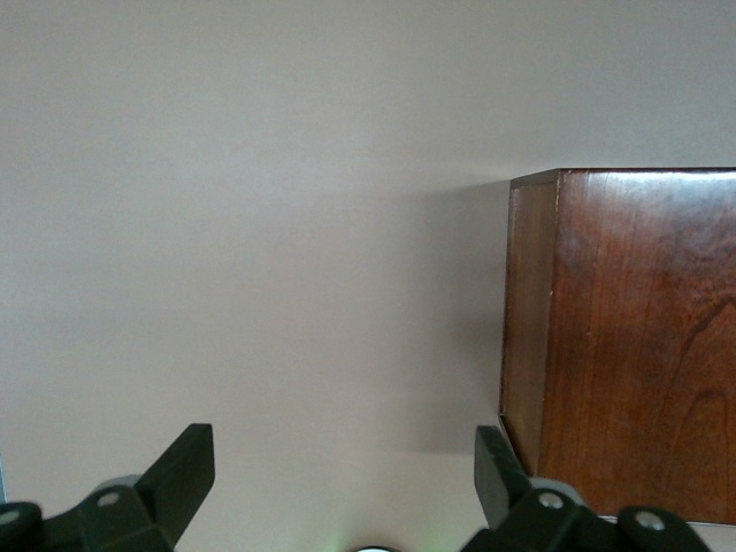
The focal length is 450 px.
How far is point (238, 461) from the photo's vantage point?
2.339 ft

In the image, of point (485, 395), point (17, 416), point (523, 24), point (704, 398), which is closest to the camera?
point (704, 398)

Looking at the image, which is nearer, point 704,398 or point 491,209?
point 704,398

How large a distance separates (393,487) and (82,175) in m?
0.67

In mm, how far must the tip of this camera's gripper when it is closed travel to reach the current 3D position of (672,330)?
377

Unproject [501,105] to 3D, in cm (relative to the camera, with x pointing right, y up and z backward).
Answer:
(17.2, 23.2, -58.6)

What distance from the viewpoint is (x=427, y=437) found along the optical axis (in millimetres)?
674

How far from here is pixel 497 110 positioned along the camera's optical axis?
588 millimetres

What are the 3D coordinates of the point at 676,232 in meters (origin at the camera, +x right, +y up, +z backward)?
(0.271, 0.043, -0.393)

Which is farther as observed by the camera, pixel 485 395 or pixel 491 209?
pixel 485 395

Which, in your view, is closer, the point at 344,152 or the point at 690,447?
the point at 690,447

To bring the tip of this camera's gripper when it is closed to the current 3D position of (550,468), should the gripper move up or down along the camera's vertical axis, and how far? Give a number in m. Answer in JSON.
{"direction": "down", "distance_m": 0.125}

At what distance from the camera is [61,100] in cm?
64.3

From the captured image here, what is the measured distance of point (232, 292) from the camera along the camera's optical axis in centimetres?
66.6

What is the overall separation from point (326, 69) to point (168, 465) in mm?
586

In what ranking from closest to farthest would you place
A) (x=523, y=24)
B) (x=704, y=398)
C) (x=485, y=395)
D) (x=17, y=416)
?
1. (x=704, y=398)
2. (x=523, y=24)
3. (x=485, y=395)
4. (x=17, y=416)

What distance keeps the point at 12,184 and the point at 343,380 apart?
58.4 cm

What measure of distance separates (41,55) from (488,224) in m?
0.68

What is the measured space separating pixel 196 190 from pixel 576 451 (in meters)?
0.58

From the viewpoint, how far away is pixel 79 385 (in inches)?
28.28

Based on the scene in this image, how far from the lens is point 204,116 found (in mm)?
627

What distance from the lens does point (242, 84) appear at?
0.61 metres

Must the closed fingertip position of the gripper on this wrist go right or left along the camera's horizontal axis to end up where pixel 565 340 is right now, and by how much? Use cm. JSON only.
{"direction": "right", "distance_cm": 19.3}

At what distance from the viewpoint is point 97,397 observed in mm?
718

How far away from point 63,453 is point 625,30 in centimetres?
105.0

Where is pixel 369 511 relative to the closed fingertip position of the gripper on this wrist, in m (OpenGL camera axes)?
(0.007, -0.304, -0.540)

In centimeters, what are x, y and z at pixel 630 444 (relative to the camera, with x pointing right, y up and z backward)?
(25.2, -15.9, -42.9)
